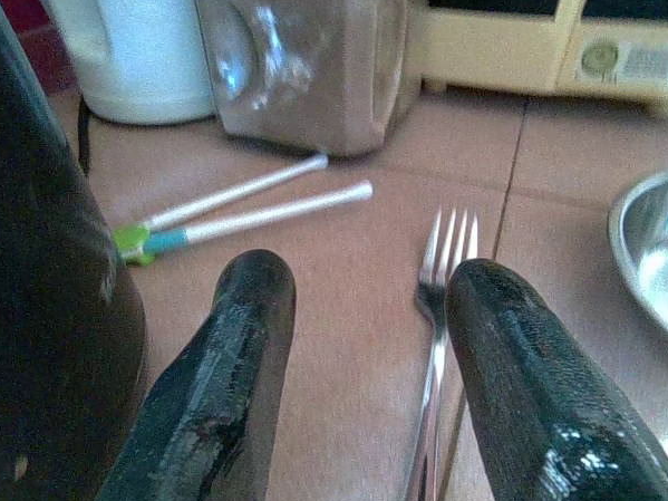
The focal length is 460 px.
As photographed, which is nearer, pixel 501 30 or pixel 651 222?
pixel 651 222

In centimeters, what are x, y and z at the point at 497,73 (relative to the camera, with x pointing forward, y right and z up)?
(30.9, 11.3, 12.3)

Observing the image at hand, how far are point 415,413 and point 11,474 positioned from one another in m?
0.112

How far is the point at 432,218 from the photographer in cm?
23.4

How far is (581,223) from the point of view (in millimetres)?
225

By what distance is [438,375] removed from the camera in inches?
6.34

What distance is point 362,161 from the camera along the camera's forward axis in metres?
0.276

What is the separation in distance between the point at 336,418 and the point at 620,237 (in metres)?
0.125

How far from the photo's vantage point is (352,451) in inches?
5.57

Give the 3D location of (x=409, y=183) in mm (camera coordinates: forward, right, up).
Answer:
(259, 43, 38)

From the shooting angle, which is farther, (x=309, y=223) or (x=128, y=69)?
(x=128, y=69)

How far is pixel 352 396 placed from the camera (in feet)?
0.513

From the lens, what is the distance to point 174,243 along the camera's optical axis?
20.9 centimetres

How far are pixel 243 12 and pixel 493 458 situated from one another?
230 millimetres

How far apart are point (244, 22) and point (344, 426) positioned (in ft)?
0.658

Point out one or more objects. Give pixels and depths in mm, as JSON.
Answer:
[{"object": "fork", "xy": [436, 356], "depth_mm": 167}]

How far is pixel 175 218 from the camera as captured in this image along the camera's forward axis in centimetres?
23.2

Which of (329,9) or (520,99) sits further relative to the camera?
(520,99)
